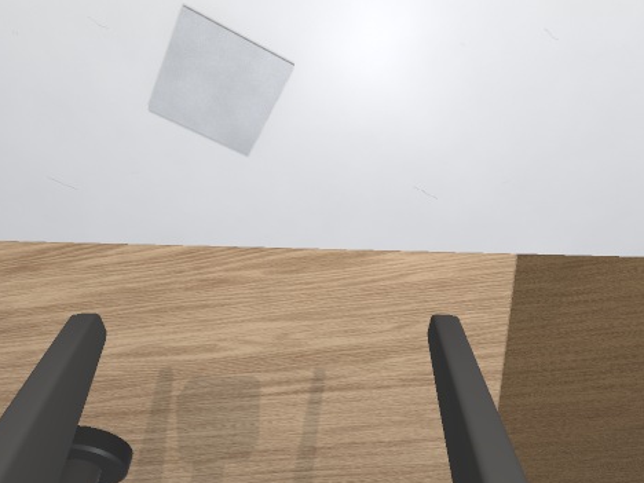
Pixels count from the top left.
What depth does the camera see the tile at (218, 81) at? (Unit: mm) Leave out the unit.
249
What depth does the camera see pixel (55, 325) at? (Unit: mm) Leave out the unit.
378
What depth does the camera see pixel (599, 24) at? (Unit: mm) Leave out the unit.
233
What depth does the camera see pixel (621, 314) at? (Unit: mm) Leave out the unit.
1662
